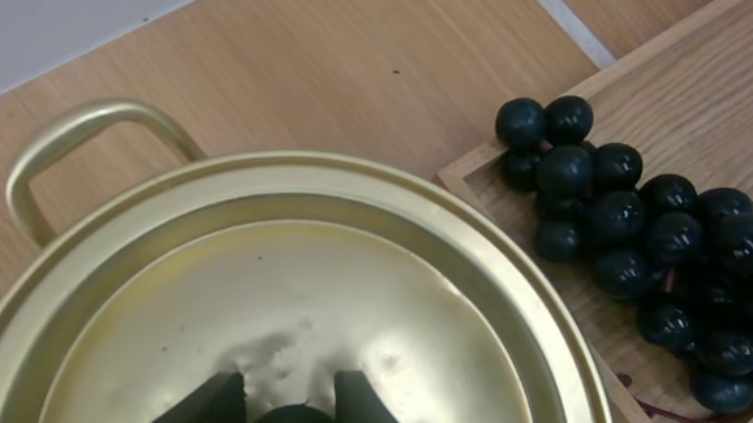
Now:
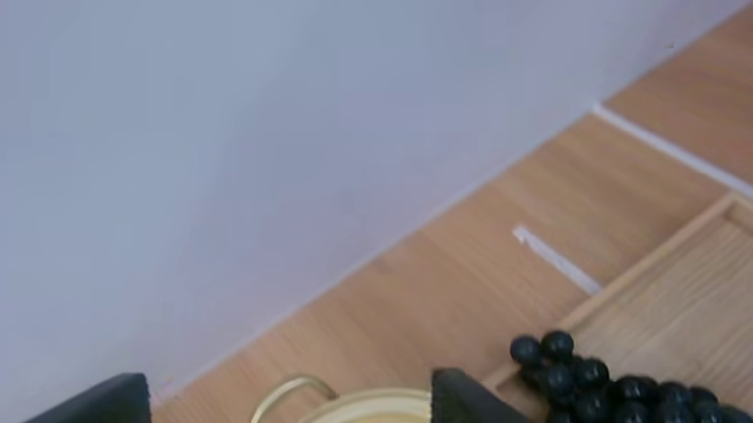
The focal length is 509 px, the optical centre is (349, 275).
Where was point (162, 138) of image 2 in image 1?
out of view
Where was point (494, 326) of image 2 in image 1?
[457, 92]
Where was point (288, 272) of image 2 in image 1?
out of view
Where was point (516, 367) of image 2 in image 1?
[500, 151]
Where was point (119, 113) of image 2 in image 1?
out of view
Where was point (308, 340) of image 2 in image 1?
[153, 79]
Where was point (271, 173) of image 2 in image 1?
out of view
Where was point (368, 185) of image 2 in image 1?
out of view
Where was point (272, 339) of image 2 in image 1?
[88, 70]
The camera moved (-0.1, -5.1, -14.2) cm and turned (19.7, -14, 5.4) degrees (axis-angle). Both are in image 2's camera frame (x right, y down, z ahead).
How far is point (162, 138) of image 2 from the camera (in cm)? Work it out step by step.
Match in image 1: out of view, so can't triangulate
Estimated depth ≈ 25.9 cm
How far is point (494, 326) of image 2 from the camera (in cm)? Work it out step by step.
Match in image 1: (457, 92)
Lens distortion: small
With the camera's turn undone = (457, 92) rotated by (-19.7, 14, -5.4) degrees = (575, 253)
Parallax in x = 575 - 494 = 81 px
Pixels from centre = 575 - 349 = 226 px
Depth = (focal length · move right - pixels from centre · move ahead) / parallax = (509 · (-0.1) - 226 · (-14.2)) / 81 = (-50.9 - (-3209.2)) / 81 = 3158.3 / 81 = 39.0 cm
